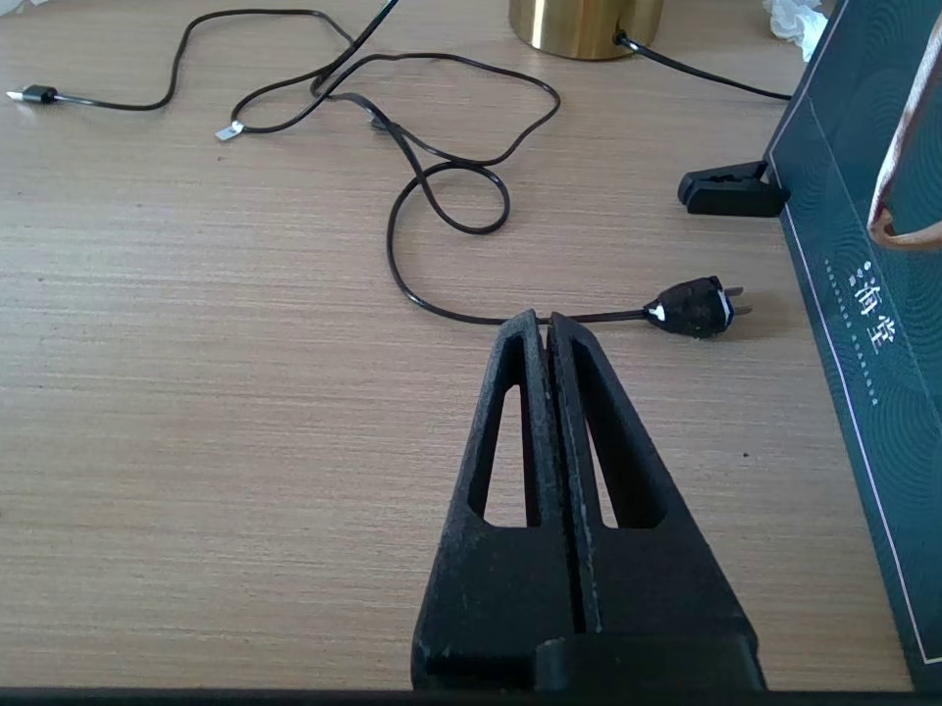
- narrower than 6 cm, the black clip near (720, 192)?
Options: Yes | No
- Yes
- Give the true size of the black clip near (720, 192) along its longest axis.
Options: 7 cm | 13 cm
- 7 cm
